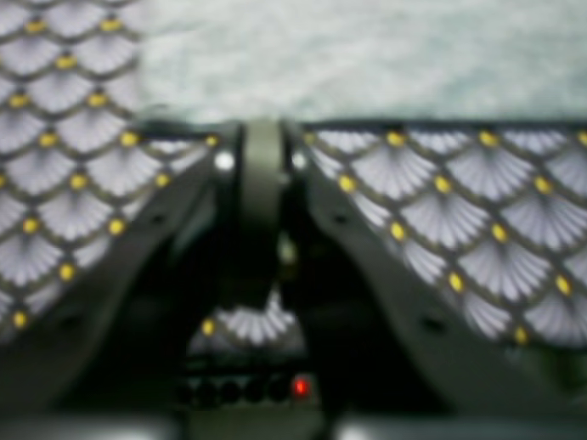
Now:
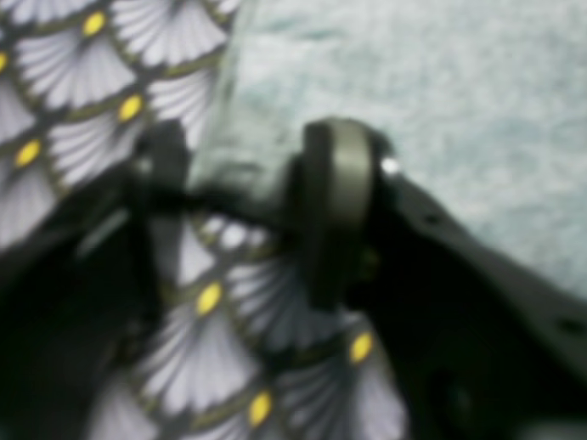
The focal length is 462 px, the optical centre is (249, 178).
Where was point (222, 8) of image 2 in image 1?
[131, 31]
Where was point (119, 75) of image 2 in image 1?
[83, 85]
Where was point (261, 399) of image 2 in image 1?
hidden
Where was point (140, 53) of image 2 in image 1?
[92, 70]
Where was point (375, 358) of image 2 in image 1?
hidden
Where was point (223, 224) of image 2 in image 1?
[160, 145]
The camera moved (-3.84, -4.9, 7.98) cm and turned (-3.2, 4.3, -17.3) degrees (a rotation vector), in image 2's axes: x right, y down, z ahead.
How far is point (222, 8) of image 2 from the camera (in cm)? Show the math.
In image 1: (131, 31)
Lens distortion: small
Corrected for the turn = (131, 31) rotated by (3.2, -4.3, 17.3) degrees = (146, -36)
Disparity in x = 146 − 222 = -76 px
Pixels from centre = 146 − 249 = -103 px
Depth = (focal length × move right − pixels from centre × move ahead) / disparity = (462 × (-3.84) − (-103) × 7.98) / (-76) = (-1774.08 − (-821.94)) / (-76) = -952.14 / (-76) = 12.5 cm
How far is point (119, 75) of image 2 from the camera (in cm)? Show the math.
In image 1: (83, 85)
Lens distortion: small
Corrected for the turn = (83, 85) rotated by (3.2, -4.3, 17.3) degrees = (81, 2)
Disparity in y = 2 − 75 = -73 px
Pixels from centre = 2 − 178 = -176 px
Depth = (focal length × move down − pixels from centre × move ahead) / disparity = (462 × (-4.9) − (-176) × 7.98) / (-73) = (-2263.8 − (-1404.48)) / (-73) = -859.32 / (-73) = 11.8 cm
